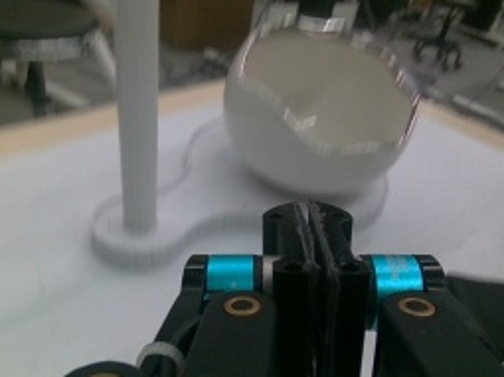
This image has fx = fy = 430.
how wide would u say the white bowl at (321, 93) is
A rough figure will do. Write numbers in words.
Five inches
